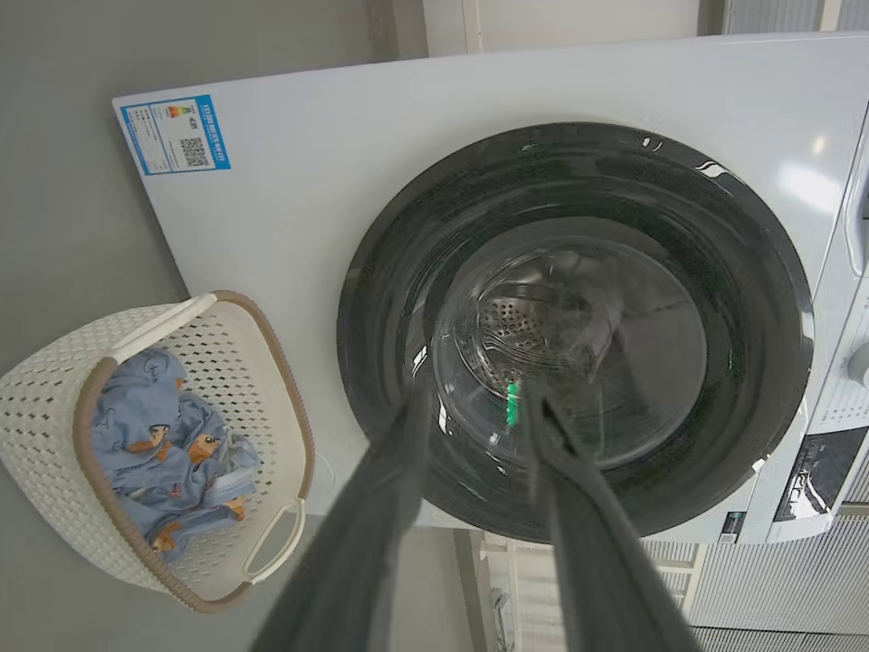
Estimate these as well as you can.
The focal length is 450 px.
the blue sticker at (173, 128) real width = 63 mm
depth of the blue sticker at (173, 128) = 405 mm
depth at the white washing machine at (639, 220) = 382 mm
